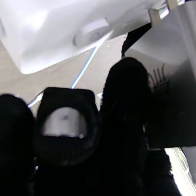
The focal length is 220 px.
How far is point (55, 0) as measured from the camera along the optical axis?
0.06 metres

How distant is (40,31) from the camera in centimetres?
7.0

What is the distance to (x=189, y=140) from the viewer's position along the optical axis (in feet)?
0.29

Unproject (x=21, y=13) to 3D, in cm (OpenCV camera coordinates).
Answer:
(-2.2, -2.5, 6.2)

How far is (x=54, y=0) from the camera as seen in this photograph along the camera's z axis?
0.06m

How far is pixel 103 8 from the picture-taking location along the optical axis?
0.264ft

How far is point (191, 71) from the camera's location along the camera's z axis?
0.08 metres

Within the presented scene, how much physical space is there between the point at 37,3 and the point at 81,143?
0.141 feet

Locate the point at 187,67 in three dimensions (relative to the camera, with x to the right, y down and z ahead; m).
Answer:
(0.034, -0.012, 0.085)

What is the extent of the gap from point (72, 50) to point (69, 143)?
0.178ft

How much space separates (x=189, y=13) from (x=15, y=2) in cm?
6.3

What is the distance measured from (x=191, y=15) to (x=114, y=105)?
46 millimetres

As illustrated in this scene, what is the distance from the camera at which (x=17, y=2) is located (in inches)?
2.43

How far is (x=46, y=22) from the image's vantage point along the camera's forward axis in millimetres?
67

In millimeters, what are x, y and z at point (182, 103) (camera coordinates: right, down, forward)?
(34, 2, 88)

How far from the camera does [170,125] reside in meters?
0.09
